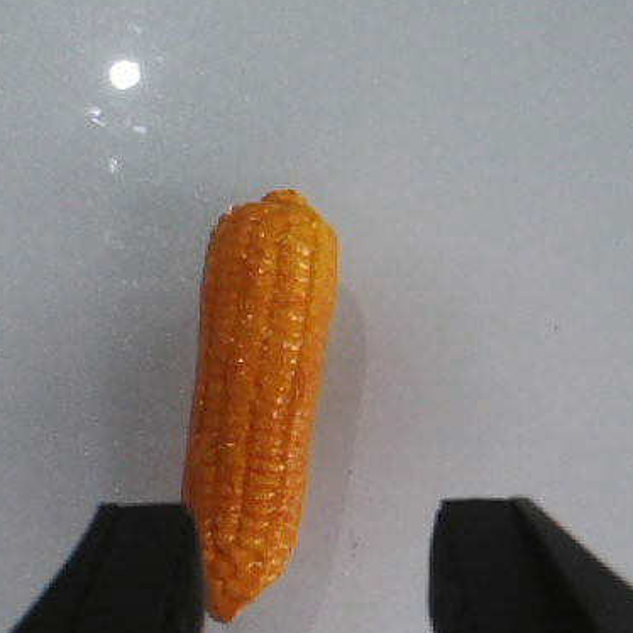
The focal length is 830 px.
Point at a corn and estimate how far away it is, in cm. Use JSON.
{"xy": [273, 253], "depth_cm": 26.2}
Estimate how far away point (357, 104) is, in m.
0.320
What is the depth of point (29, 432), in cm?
29.9
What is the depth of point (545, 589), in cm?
9.3
